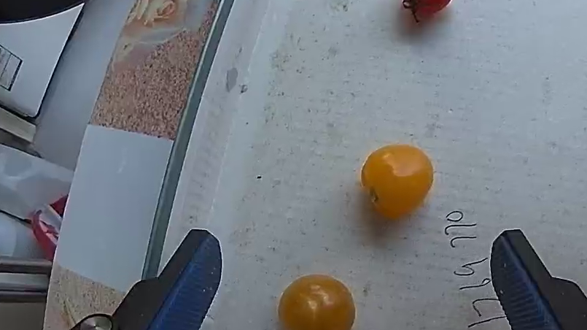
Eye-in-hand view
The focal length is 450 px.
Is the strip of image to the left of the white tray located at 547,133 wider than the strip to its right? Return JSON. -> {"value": "yes"}
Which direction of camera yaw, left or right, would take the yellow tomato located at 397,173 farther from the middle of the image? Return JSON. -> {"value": "left"}
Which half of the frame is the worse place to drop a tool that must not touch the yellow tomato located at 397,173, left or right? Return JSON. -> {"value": "right"}
